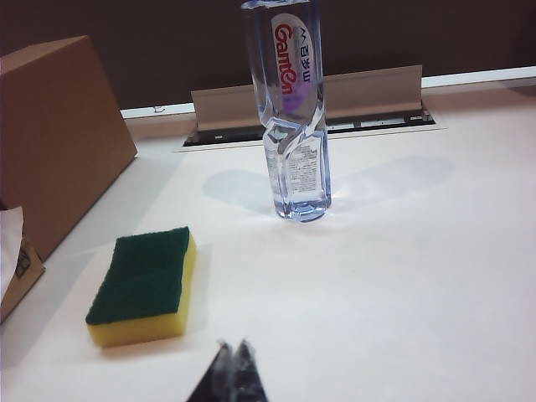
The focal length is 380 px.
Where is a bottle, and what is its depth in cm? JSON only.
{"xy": [281, 27], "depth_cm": 28.6}
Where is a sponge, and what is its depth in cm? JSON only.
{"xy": [142, 299], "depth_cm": 29.8}
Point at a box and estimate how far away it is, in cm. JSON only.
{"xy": [65, 141], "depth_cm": 43.4}
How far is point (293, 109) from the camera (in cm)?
32.4
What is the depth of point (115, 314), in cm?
28.8
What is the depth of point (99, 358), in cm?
29.1
